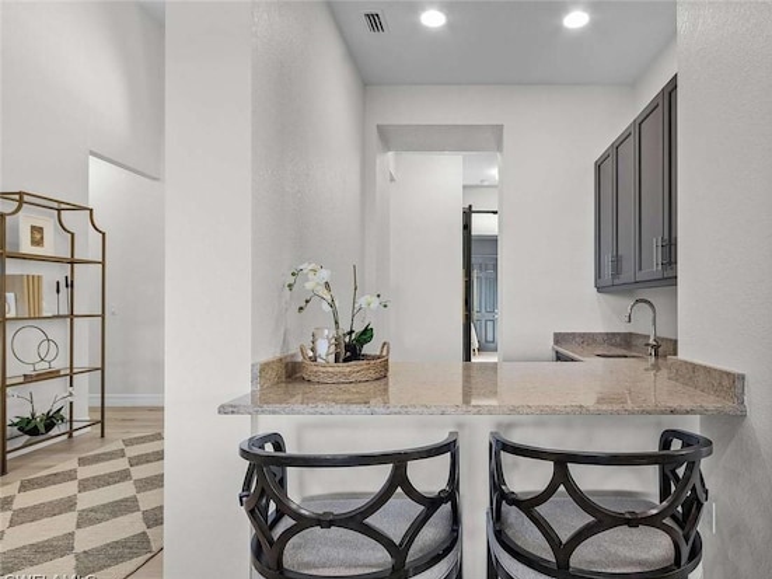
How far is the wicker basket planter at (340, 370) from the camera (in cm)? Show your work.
Opposite edges: (299, 366), (389, 361)
Actual size ≈ 31.6 cm
Size in the image = √((389 - 299)² + (366 - 361)²) = 90 px
Focal length ≈ 510 px
Depth = focal length · actual size / size in the image = 510 · 31.6 / 90 = 179.1 cm
